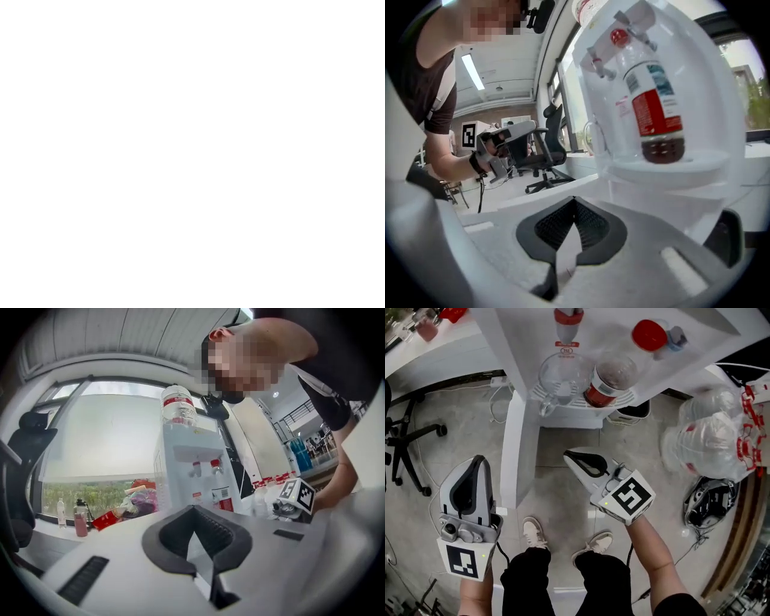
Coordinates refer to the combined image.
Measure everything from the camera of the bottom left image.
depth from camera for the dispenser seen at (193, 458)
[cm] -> 31.5 cm
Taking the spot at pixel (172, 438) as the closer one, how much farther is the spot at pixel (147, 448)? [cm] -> 58.1 cm
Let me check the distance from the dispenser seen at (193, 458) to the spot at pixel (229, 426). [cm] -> 154.7 cm
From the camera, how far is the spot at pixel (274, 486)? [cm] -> 52.5 cm
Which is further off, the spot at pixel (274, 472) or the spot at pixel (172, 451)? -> the spot at pixel (274, 472)
